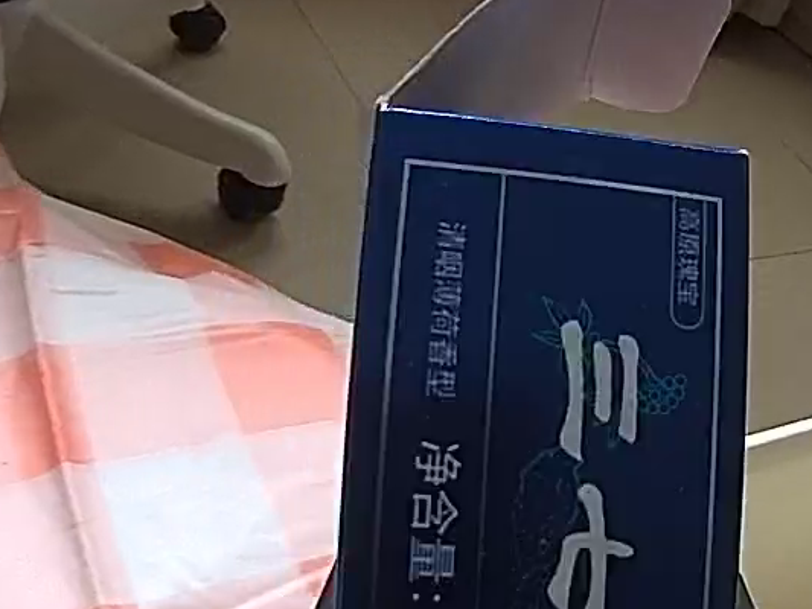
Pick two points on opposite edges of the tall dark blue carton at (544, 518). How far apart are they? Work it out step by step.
Real span ≈ 4.0 cm
Opposite edges: (343, 508), (737, 529)
Span in pixels = √((737 - 343)² + (529 - 508)²) = 395 px
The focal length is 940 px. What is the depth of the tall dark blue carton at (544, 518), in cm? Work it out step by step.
Distance = focal length · real span / span in pixels = 940 · 4.0 / 395 = 9.5 cm
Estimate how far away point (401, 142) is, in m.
0.092
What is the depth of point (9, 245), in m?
0.358
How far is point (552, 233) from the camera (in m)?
0.094
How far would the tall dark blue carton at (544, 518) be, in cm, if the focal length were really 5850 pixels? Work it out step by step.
Distance = focal length · real span / span in pixels = 5850 · 4.0 / 395 = 59.2 cm
